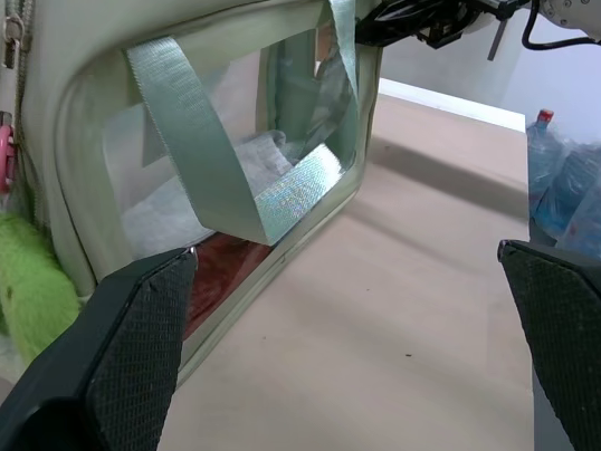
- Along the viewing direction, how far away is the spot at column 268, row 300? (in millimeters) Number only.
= 267
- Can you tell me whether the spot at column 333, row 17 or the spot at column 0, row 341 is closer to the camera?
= spot at column 0, row 341
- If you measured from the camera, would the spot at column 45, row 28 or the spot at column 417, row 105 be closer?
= spot at column 45, row 28
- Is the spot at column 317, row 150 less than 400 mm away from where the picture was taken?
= Yes
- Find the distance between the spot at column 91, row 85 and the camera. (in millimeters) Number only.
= 142
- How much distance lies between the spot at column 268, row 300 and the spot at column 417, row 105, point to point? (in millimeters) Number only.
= 485
